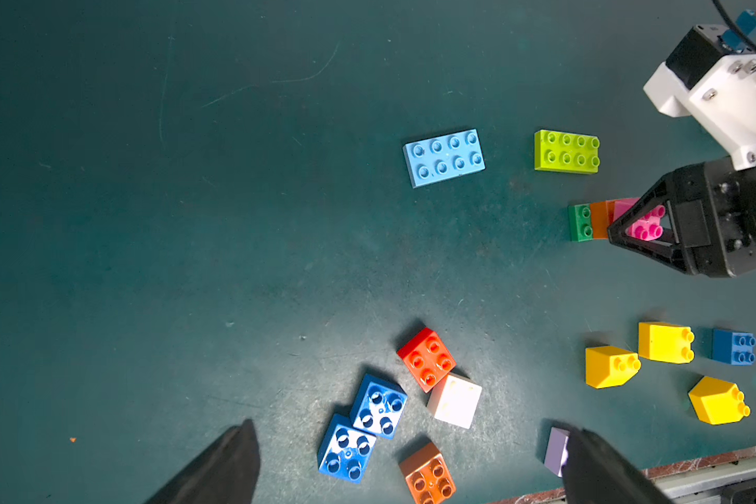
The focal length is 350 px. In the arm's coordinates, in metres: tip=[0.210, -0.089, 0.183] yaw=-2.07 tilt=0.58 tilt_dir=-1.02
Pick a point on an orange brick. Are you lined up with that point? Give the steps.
Orange brick: pixel (426, 473)
Spot straight below the gripper: (340, 334)
Offset right in the image ~ 0.064 m
Offset up in the image ~ -0.101 m
Image right, in the arm's axes = (cos(yaw), sin(yaw)) = (cos(-2.07), sin(-2.07)) = (-0.479, -0.878)
Image up, in the arm's axes = (-sin(yaw), cos(yaw)) = (0.878, -0.479)
Move = offset right * image right + offset up * image up = 0.064 * (-0.479, -0.878) + (-0.101) * (0.878, -0.479) = (-0.119, -0.008) m
Target = tip + move = (0.210, -0.089) + (-0.119, -0.008) = (0.091, -0.097) m
Distance to move = sqrt((-0.119)**2 + (-0.008)**2) = 0.119 m
Lined up (within 0.02 m)? 0.119 >= 0.02, so no
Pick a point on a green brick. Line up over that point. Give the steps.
Green brick: pixel (582, 232)
Spot straight below the gripper: (340, 334)
Offset right in the image ~ 0.210 m
Offset up in the image ~ 0.075 m
Image right, in the arm's axes = (cos(yaw), sin(yaw)) = (cos(-2.07), sin(-2.07)) = (-0.479, -0.878)
Image up, in the arm's axes = (-sin(yaw), cos(yaw)) = (0.878, -0.479)
Move = offset right * image right + offset up * image up = 0.210 * (-0.479, -0.878) + 0.075 * (0.878, -0.479) = (-0.035, -0.220) m
Target = tip + move = (0.210, -0.089) + (-0.035, -0.220) = (0.175, -0.309) m
Distance to move = sqrt((-0.035)**2 + (-0.220)**2) = 0.223 m
Already lined up (within 0.02 m)? 0.223 >= 0.02, so no
